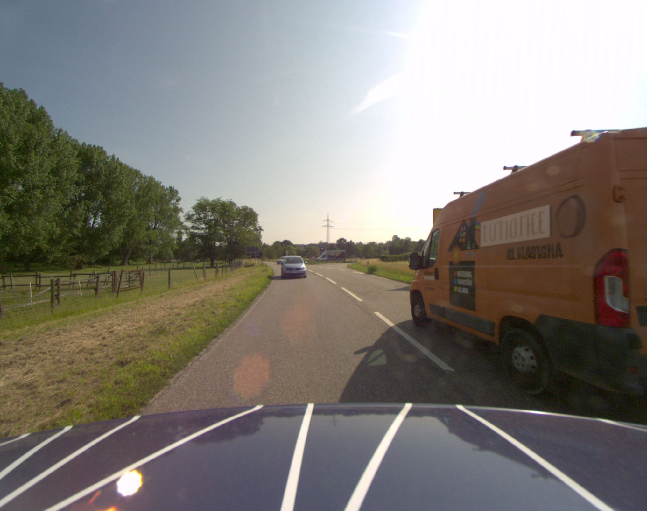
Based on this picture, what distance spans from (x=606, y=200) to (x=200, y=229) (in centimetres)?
7840

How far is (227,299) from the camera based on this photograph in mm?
10904

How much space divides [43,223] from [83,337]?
2197 inches

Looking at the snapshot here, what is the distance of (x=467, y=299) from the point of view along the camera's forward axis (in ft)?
13.7

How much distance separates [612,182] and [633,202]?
248 millimetres

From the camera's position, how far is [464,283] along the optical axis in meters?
4.31

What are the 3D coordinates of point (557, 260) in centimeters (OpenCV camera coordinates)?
(210, 5, 272)

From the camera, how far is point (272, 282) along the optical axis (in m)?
17.9

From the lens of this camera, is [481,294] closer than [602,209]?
No

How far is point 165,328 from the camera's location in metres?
6.79

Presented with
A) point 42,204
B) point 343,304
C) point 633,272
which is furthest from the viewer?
point 42,204

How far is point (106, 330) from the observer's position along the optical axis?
276 inches

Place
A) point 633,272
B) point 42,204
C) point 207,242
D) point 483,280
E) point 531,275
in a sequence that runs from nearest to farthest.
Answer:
1. point 633,272
2. point 531,275
3. point 483,280
4. point 42,204
5. point 207,242

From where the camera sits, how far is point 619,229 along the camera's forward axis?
2.17 meters

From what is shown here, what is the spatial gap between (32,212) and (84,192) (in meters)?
27.8

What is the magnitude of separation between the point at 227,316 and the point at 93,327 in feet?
12.6

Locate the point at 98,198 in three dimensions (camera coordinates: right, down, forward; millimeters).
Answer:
(-55427, -13876, 68613)

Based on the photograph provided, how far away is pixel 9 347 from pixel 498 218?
9852mm

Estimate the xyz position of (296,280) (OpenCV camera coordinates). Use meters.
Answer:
(-1.84, 1.67, 18.97)

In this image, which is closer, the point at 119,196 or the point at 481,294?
the point at 481,294

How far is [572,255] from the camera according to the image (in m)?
2.57

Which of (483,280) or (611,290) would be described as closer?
(611,290)

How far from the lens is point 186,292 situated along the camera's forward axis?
15845mm
